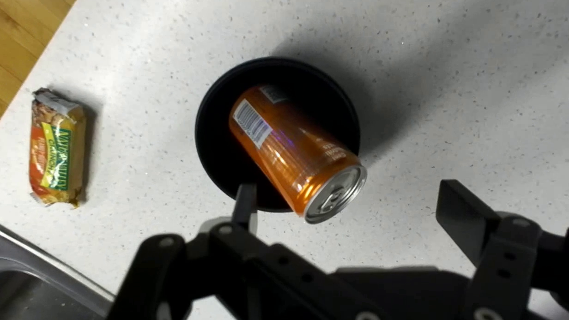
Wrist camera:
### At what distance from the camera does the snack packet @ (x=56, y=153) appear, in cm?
Estimated at 30 cm.

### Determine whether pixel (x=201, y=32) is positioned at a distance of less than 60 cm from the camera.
yes

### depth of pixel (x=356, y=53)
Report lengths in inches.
That's 11 in.

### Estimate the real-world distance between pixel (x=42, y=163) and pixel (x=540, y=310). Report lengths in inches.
approx 21 in

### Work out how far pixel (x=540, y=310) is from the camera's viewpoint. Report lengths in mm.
The depth is 376 mm.

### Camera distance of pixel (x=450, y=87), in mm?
I'd say 284 mm.

